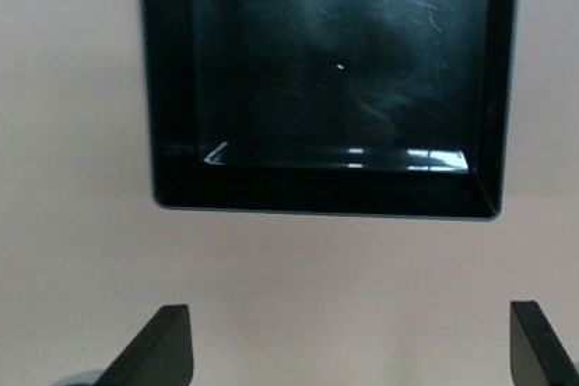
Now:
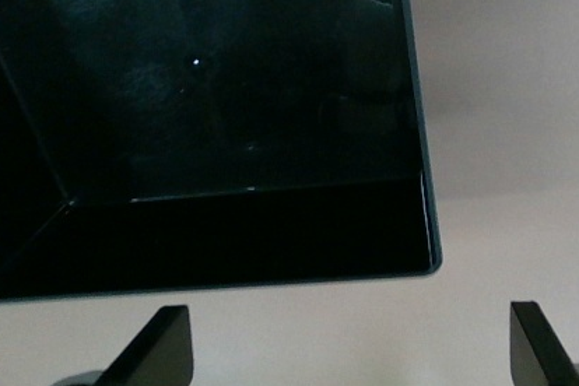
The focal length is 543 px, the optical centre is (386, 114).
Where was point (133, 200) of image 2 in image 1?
[260, 165]
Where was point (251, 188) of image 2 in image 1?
[355, 165]
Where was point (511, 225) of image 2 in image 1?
[532, 220]
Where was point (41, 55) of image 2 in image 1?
[225, 44]
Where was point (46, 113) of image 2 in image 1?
[212, 88]
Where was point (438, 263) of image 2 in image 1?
[499, 212]
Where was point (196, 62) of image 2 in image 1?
[339, 66]
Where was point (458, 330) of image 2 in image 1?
[478, 309]
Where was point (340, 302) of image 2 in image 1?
[392, 274]
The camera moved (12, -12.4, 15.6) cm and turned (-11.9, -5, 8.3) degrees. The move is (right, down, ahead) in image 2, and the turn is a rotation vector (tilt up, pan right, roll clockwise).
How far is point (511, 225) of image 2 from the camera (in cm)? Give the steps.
Same point in image 1: (532, 220)
Lens distortion: small
Without the rotation = (532, 220) rotated by (11.9, 5, -8.3) degrees = (587, 82)
Disparity in y = 82 - 225 = -143 px
Pixels from centre = 82 - 114 = -32 px
Depth = (focal length * move down - pixels from centre * move ahead) / disparity = (543 * (-12.4) - (-32) * 15.6) / (-143) = (-6733.2 - (-499.2)) / (-143) = -6234 / (-143) = 43.6 cm
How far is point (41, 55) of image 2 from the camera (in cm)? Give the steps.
Same point in image 1: (225, 44)
Lens distortion: small
Without the rotation = (225, 44) rotated by (11.9, 5, -8.3) degrees = (253, -50)
Disparity in x = 253 - 41 = 212 px
Pixels from centre = 253 - 386 = -133 px
Depth = (focal length * move right - pixels from centre * move ahead) / disparity = (543 * 12 - (-133) * 15.6) / 212 = (6516 - (-2074.8)) / 212 = 8590.8 / 212 = 40.5 cm
